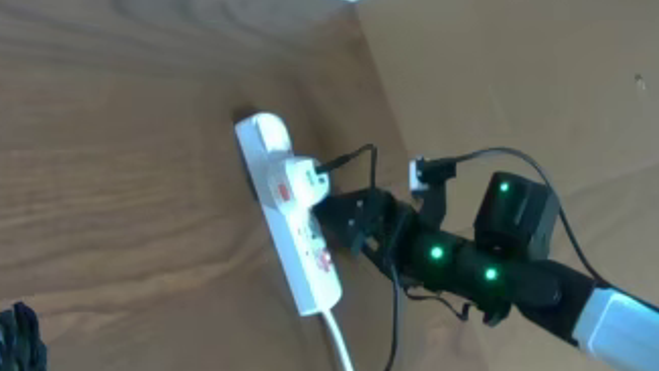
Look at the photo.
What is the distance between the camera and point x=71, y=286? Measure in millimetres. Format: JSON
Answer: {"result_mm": 453}
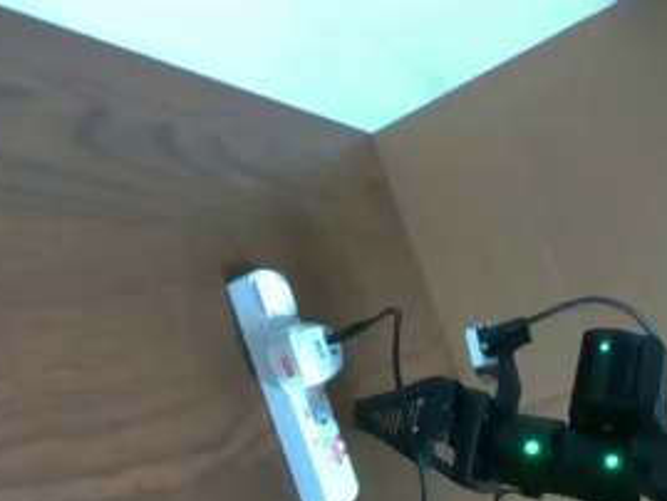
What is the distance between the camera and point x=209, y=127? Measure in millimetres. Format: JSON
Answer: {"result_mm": 753}
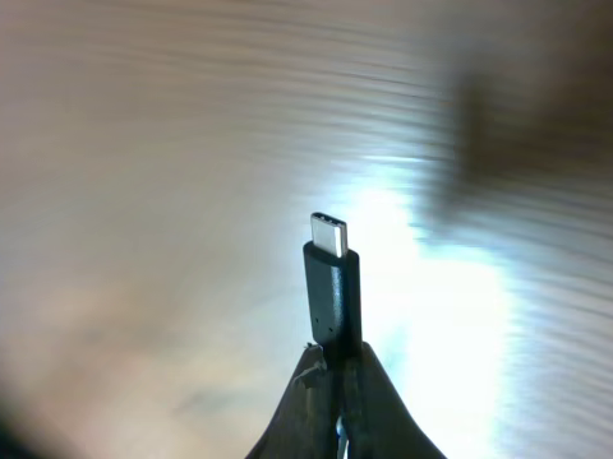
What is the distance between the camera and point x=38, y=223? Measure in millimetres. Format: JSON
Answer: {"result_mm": 254}
